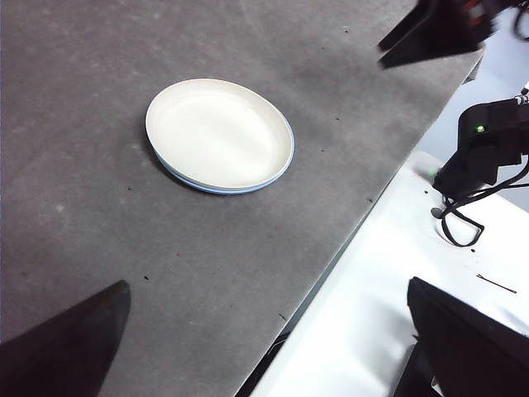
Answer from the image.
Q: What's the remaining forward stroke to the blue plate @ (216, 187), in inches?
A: approx. 13.8 in
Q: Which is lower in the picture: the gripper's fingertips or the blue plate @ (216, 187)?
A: the gripper's fingertips
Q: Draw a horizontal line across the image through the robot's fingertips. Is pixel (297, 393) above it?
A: no
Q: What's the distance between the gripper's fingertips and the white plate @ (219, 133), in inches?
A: approx. 17.7 in
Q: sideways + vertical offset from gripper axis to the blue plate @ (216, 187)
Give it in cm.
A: left by 7.0 cm, down by 8.4 cm
